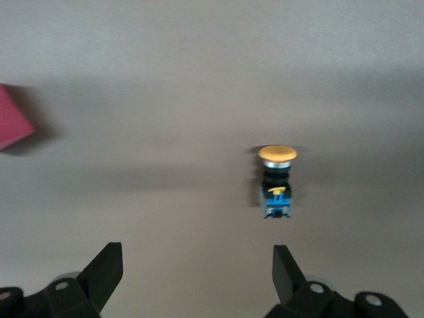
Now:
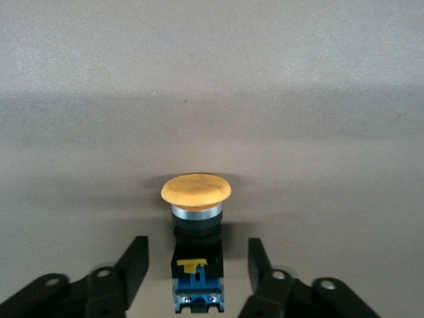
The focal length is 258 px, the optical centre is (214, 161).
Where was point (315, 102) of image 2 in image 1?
[338, 106]
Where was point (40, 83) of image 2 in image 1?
[191, 97]
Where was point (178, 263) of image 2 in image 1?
[269, 190]
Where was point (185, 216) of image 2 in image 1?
[271, 166]
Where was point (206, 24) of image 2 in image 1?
[283, 66]
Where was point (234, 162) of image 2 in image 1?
[293, 139]
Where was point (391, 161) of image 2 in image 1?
[379, 138]
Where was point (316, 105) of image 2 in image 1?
[339, 107]
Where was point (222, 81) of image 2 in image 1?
[289, 95]
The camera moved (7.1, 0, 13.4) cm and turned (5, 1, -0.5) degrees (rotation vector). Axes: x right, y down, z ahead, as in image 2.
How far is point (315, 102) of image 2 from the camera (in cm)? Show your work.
In image 1: (338, 106)
Lens distortion: small
Without the rotation = (338, 106) rotated by (-5, -1, 0.5) degrees = (331, 131)
Shift in y = 131 − 102 = 29 px
Pixels from centre = 131 − 161 = -30 px
Depth = (focal length × move down − pixels from centre × move ahead) ÷ shift = (258 × 0 − (-30) × 13.4) ÷ 29 = (0 − (-402)) ÷ 29 = 402 ÷ 29 = 13.9 cm
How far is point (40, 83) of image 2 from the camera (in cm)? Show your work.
In image 1: (191, 97)
Lens distortion: small
Without the rotation = (191, 97) rotated by (-5, -1, 0.5) degrees = (187, 120)
Shift in x = 187 − 40 = 147 px
Pixels from centre = 187 − 214 = -27 px
Depth = (focal length × move right − pixels from centre × move ahead) ÷ shift = (258 × 7.1 − (-27) × 13.4) ÷ 147 = (1831.8 − (-361.8)) ÷ 147 = 2193.6 ÷ 147 = 14.9 cm
